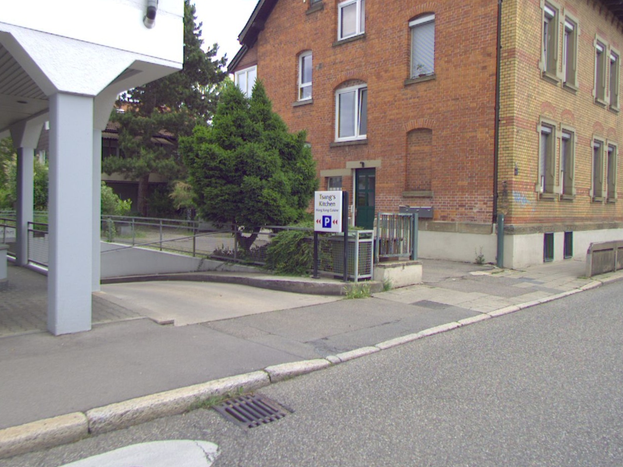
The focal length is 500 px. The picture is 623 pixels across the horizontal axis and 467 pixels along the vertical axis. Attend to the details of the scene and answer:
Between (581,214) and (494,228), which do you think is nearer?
(494,228)

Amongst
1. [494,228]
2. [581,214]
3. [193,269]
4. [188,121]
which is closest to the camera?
[193,269]

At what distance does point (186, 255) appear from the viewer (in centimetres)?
1312

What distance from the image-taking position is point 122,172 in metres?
31.0

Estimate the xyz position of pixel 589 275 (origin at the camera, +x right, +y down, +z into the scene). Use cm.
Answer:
(640, 91, 1247)

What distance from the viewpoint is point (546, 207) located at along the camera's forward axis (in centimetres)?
1513

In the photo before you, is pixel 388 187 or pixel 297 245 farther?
pixel 388 187

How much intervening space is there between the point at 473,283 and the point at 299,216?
385 cm

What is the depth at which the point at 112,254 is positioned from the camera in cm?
1642

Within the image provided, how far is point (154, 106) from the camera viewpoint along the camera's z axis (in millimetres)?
31951

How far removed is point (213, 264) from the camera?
12248mm

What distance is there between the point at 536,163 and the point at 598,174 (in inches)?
237

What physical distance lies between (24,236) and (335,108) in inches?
578

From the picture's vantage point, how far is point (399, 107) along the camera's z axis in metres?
15.8

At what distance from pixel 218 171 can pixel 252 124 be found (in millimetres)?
1401

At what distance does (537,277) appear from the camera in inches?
476

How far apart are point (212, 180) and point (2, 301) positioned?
210 inches

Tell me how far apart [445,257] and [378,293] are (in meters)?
6.39

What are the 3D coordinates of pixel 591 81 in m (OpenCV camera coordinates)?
(9.20, -4.89, 17.55)

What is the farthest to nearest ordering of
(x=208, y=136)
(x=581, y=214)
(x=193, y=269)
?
1. (x=581, y=214)
2. (x=193, y=269)
3. (x=208, y=136)

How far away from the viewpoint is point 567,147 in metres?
16.8

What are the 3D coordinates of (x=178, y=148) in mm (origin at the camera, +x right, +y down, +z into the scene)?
(-3246, -2003, 11837)
